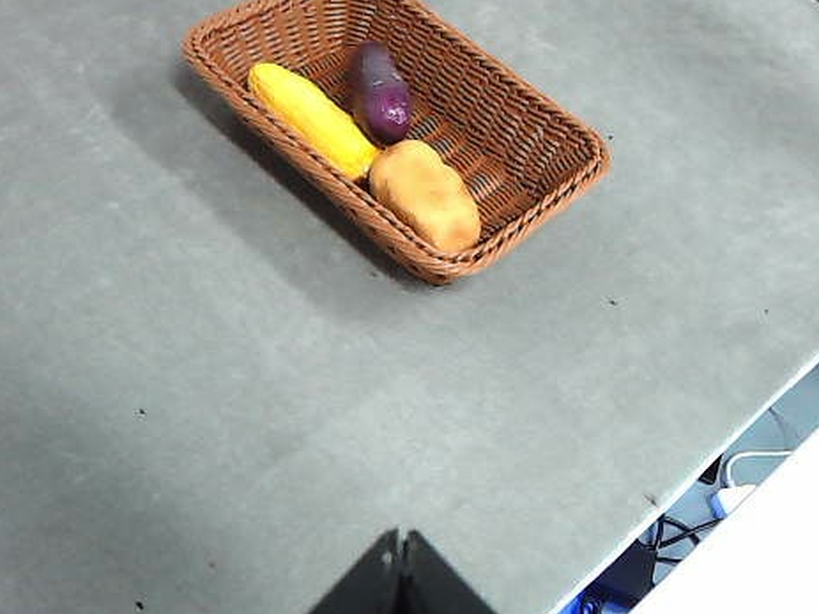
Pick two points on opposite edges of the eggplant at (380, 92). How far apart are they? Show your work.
Actual size ≈ 4.0 cm
Edges: (352, 96), (407, 89)
Size in the image = √((407 − 352)² + (96 − 89)²) = 55 px
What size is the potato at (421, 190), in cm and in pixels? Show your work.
Actual size ≈ 9.0 cm
Edges: (382, 151), (473, 243)
Size in the image = √((473 − 382)² + (243 − 151)²) = 129 px
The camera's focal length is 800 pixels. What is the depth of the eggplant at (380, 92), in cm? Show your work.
Depth = focal length × actual size / size in the image = 800 × 4.0 / 55 = 58.2 cm
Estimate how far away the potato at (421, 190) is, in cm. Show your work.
Depth = focal length × actual size / size in the image = 800 × 9.0 / 129 = 55.8 cm
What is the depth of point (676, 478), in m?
0.53
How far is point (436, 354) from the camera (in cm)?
55.0
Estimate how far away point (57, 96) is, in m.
0.62
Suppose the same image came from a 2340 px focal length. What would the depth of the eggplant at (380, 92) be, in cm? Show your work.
Depth = focal length × actual size / size in the image = 2340 × 4.0 / 55 = 170.2 cm
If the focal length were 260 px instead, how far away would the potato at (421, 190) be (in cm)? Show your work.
Depth = focal length × actual size / size in the image = 260 × 9.0 / 129 = 18.1 cm
